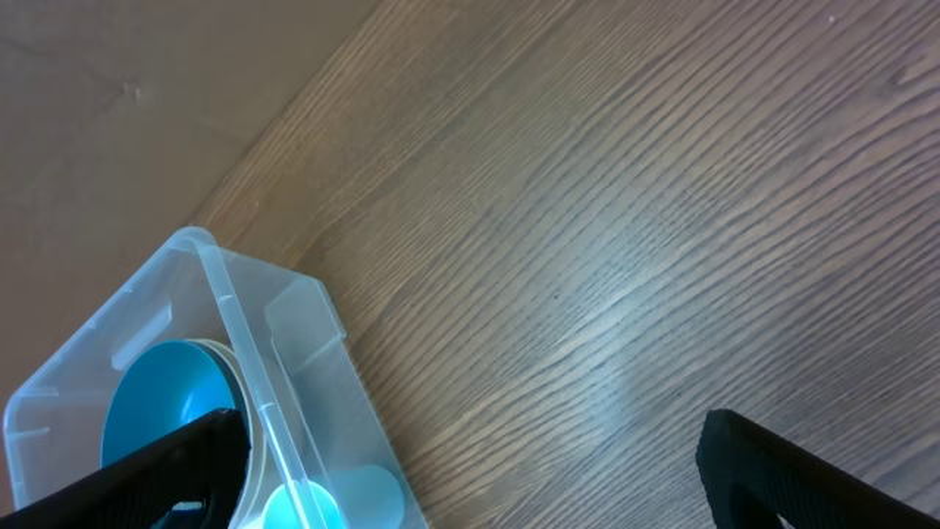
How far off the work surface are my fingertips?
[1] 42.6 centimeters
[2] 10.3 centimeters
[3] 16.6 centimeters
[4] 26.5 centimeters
[4]

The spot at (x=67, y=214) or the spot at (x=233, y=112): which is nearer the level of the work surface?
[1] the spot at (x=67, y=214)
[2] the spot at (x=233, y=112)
[2]

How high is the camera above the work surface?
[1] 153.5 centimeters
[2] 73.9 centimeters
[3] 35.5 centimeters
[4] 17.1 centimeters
[3]

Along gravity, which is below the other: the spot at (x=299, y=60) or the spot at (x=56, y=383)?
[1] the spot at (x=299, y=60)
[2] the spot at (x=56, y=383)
[1]

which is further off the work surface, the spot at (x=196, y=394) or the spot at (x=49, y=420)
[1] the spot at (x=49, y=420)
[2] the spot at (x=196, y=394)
[1]

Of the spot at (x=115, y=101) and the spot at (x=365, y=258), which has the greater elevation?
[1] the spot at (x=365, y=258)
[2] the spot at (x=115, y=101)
[2]

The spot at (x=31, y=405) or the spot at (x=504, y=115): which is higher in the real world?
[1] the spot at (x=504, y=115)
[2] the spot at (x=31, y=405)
[2]

